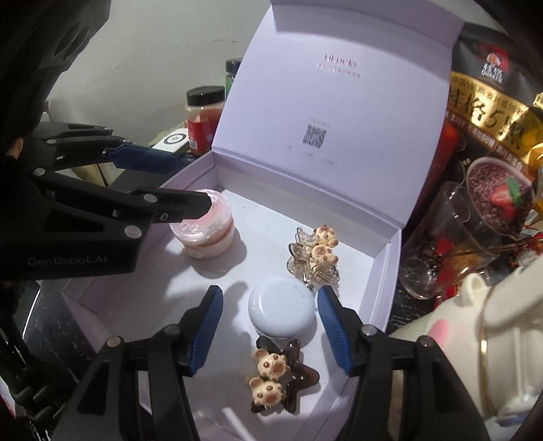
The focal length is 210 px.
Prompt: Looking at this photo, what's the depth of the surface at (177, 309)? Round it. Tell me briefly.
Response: Roughly 17cm from the viewpoint.

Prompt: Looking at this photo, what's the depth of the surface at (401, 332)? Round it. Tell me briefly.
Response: Roughly 13cm from the viewpoint.

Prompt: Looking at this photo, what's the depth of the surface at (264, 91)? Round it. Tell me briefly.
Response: Roughly 18cm from the viewpoint.

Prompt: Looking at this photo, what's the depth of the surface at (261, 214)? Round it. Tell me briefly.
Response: Roughly 24cm from the viewpoint.

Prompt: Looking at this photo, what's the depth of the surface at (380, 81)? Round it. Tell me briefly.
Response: Roughly 13cm from the viewpoint.

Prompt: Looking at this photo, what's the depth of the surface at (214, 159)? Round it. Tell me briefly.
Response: Roughly 23cm from the viewpoint.

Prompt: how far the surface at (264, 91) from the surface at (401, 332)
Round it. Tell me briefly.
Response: About 26cm.

